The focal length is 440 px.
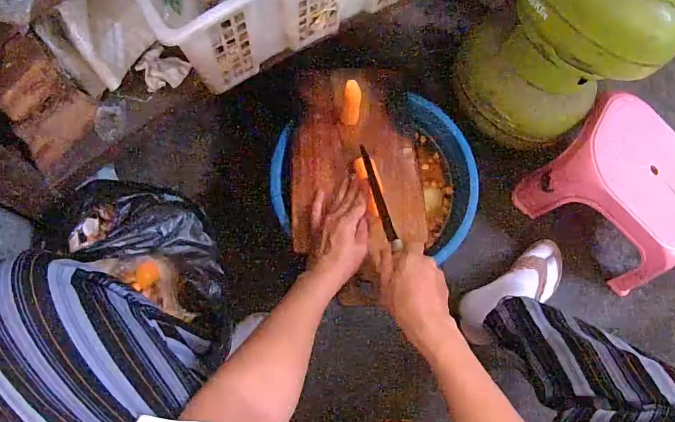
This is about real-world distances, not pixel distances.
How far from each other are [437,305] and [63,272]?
0.352 metres

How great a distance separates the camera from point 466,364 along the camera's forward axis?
1.236 ft

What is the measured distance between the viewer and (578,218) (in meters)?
0.769

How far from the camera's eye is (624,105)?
62.5cm

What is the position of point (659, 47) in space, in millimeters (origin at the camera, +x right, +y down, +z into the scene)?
(375, -203, 384)

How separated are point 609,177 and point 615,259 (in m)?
0.261

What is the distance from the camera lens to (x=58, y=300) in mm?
246

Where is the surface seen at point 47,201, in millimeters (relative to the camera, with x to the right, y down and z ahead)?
(-362, -16, 453)

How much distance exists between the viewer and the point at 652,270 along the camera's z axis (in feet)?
2.028

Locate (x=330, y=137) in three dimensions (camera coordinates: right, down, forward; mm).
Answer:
(-10, -107, 633)

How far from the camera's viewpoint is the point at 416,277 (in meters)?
0.461

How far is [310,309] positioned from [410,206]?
0.239 m

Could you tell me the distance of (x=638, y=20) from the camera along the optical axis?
14.23 inches

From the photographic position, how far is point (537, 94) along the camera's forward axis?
62.2 cm

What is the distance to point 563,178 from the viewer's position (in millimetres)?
642
